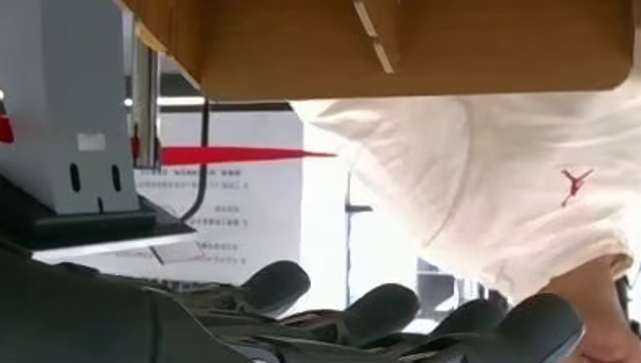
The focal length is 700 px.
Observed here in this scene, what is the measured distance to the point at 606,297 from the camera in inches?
34.70

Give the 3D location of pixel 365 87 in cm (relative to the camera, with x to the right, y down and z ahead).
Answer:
(2.0, -4.1, 30.4)

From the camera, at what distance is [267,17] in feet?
1.06

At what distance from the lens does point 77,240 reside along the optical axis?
1194mm

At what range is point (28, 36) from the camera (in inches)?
47.80

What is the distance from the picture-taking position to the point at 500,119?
2.653ft

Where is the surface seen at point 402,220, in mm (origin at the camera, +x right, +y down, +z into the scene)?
(101, 47, 851)

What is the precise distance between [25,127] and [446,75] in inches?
43.04

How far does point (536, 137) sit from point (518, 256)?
0.16 meters

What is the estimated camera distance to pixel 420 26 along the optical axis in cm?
29.8

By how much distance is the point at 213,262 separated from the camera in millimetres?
5737

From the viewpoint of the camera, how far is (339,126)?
30.16 inches

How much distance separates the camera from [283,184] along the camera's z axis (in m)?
5.65

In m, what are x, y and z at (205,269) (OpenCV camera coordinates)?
(-0.912, 0.703, 5.747)
